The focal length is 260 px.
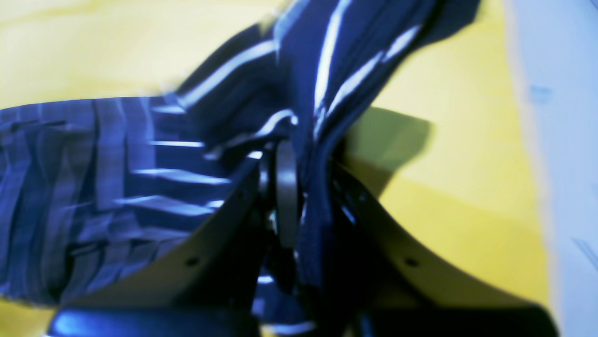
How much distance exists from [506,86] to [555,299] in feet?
0.737

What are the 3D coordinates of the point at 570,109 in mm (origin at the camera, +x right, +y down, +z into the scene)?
(314, -68, 291)

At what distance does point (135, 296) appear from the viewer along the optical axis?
0.046 meters

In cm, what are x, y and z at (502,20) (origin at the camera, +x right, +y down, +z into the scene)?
(25.5, -18.5, 31.6)

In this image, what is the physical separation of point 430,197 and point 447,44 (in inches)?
7.34

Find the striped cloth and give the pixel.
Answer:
(322, 94)

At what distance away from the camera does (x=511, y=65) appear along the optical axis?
30.0cm

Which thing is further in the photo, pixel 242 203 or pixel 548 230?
pixel 548 230

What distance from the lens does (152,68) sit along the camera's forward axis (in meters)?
0.266

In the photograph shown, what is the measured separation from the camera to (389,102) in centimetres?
27.8

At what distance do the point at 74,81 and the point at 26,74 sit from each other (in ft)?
0.184

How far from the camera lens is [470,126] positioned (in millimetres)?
277

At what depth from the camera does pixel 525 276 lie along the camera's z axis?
0.786ft

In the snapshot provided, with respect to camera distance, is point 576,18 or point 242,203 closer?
point 242,203

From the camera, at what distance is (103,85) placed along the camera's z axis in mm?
248

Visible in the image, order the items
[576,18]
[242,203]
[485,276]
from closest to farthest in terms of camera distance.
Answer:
[242,203] → [485,276] → [576,18]

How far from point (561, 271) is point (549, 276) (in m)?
0.014

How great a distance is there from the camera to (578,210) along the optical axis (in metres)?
0.259
